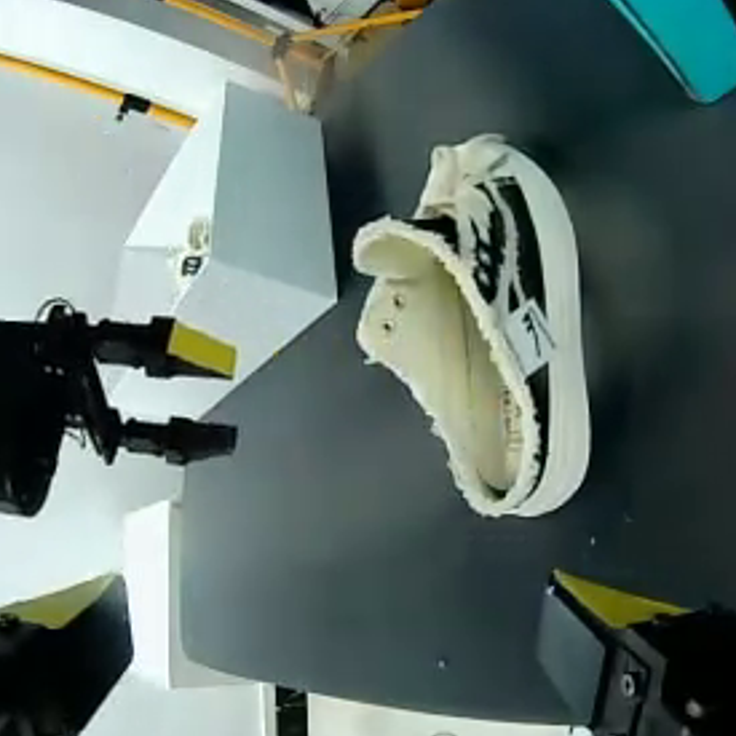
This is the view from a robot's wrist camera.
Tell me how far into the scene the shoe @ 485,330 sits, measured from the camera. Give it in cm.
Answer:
Around 28.3 centimetres.
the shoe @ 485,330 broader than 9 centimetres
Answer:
Yes.
